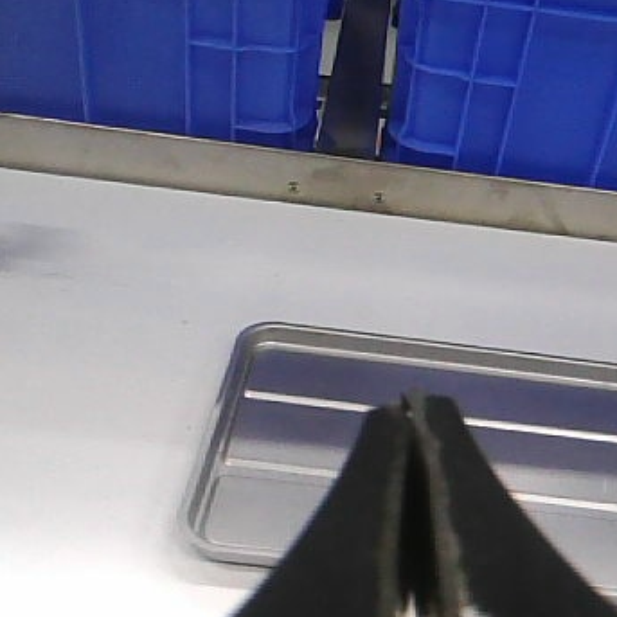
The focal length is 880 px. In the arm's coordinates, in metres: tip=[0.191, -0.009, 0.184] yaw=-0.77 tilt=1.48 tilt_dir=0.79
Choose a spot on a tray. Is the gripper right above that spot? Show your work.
Tray: at (509, 447)
Spot straight below the gripper: below the image
Gap right in the image ≈ 0.063 m
Gap up in the image ≈ 0.223 m
Image right, in the arm's axes = (cos(yaw), sin(yaw)) = (cos(-0.77), sin(-0.77)) = (0.718, -0.696)
Image up, in the arm's axes = (-sin(yaw), cos(yaw)) = (0.696, 0.718)
Move = gap right × image right + gap up × image up = 0.063 × (0.718, -0.696) + 0.223 × (0.696, 0.718) = (0.200, 0.116) m
New position = tip + move = (0.191, -0.009) + (0.200, 0.116) = (0.391, 0.107) m
Distance to move = √(0.200² + 0.116²) = 0.231 m
Lined up (within 0.02 m)? 0.231 ≥ 0.02, so no
